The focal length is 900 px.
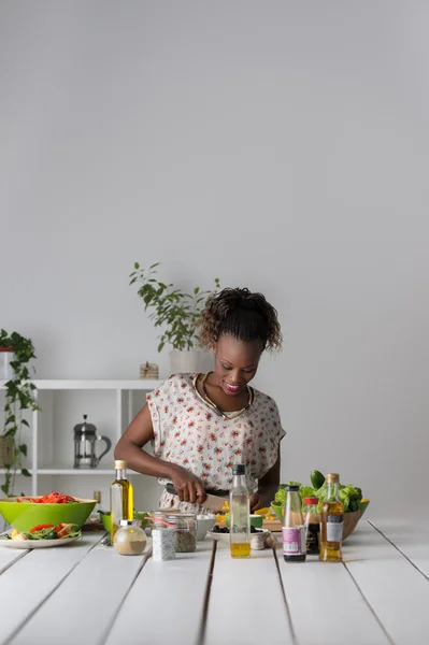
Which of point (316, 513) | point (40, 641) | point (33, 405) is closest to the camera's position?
point (40, 641)

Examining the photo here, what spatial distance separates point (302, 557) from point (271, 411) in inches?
35.1

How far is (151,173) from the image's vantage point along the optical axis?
457 centimetres

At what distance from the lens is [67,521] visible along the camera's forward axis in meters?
2.33

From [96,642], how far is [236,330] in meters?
1.44

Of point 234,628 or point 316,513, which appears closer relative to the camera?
point 234,628

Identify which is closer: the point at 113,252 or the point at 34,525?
the point at 34,525

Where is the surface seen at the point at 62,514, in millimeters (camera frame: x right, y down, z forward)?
(-388, 491, 2307)

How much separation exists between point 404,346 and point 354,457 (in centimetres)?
60

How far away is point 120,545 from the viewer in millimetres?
2074

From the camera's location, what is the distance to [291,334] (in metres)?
4.48

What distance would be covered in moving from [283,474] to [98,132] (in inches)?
77.0

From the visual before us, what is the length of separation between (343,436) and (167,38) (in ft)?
7.24

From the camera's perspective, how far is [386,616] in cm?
150

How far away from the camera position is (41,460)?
430cm

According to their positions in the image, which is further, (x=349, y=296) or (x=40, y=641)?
(x=349, y=296)

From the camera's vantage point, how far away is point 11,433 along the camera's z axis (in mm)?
4285

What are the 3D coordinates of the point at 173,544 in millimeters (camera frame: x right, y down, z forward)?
(-92, 501, 2031)

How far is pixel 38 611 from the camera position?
60.7 inches

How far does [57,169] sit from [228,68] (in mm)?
1014

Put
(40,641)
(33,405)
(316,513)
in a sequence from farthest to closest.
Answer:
(33,405) → (316,513) → (40,641)

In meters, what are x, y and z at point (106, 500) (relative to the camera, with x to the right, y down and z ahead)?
(-0.55, 0.91, 4.59)

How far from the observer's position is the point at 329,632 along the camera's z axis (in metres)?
1.40
